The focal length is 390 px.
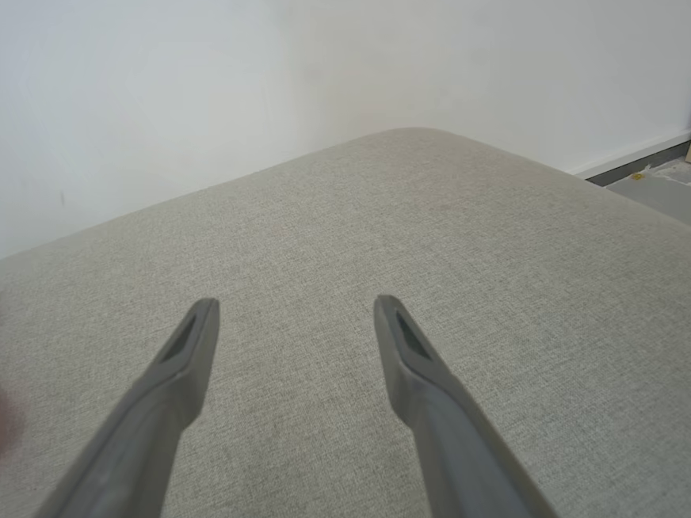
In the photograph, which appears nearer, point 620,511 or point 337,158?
point 620,511

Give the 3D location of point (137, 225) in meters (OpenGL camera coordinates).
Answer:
(-0.202, 0.034, -0.369)

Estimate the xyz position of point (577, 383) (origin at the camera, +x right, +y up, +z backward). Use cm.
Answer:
(10.3, -5.6, -17.6)

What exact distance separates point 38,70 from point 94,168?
12.8 centimetres

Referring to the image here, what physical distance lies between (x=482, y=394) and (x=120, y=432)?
15.6 centimetres

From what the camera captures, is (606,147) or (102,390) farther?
(606,147)

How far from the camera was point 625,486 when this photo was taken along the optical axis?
0.140m

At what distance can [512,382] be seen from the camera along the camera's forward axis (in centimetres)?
17.9

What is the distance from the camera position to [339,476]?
15.3 cm

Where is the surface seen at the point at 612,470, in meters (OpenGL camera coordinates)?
(0.101, -0.080, -0.145)

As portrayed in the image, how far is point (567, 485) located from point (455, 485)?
0.370 feet

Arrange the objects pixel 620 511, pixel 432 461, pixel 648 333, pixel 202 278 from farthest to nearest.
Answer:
1. pixel 202 278
2. pixel 648 333
3. pixel 620 511
4. pixel 432 461

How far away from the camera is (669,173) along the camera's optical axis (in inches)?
36.44

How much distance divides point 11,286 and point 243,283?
0.736ft

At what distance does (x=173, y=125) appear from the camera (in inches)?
21.58

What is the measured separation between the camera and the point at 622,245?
0.811ft

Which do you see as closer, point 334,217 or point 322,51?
point 334,217

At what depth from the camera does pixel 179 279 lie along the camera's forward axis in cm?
26.8

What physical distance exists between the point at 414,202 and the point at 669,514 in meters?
0.236

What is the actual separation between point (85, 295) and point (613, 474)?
323 millimetres

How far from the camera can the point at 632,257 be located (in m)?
0.238

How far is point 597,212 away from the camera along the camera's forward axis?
0.929ft

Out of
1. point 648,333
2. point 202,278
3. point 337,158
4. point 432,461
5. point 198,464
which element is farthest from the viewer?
point 337,158
